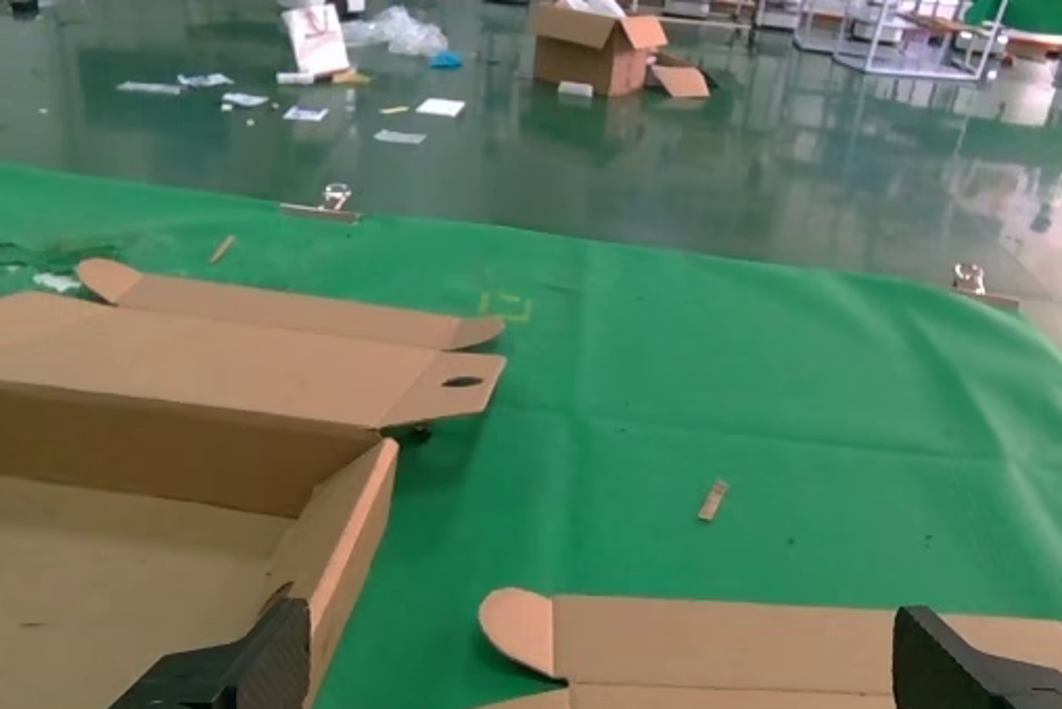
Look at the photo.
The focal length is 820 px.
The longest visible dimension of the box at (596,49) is 0.57 meters.
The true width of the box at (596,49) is 0.37 meters.
